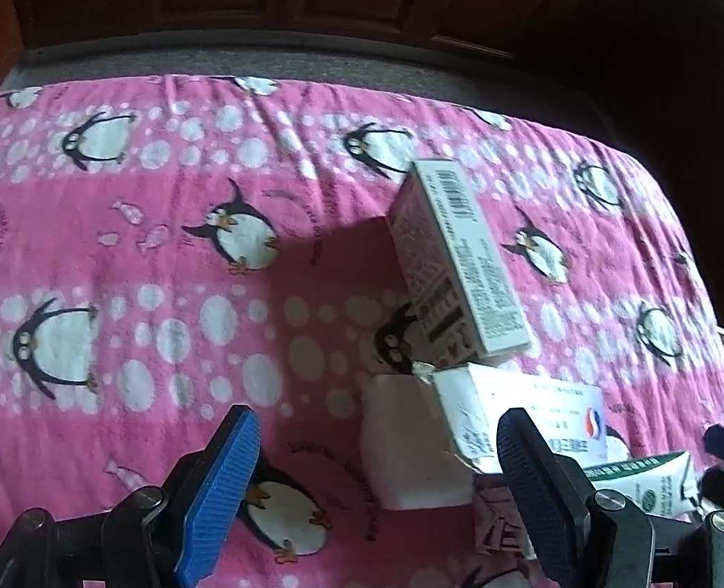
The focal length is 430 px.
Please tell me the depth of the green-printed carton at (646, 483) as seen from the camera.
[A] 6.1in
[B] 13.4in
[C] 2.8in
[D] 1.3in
A
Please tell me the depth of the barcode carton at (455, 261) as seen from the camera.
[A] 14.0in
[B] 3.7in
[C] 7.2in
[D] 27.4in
C
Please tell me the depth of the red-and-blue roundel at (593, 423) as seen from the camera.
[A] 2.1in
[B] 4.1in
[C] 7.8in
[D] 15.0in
C
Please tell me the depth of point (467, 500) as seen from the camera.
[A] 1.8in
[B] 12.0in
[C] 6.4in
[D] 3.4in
C
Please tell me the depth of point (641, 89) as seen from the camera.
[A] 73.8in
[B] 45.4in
B
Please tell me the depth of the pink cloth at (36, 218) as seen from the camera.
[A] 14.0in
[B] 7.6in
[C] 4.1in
B
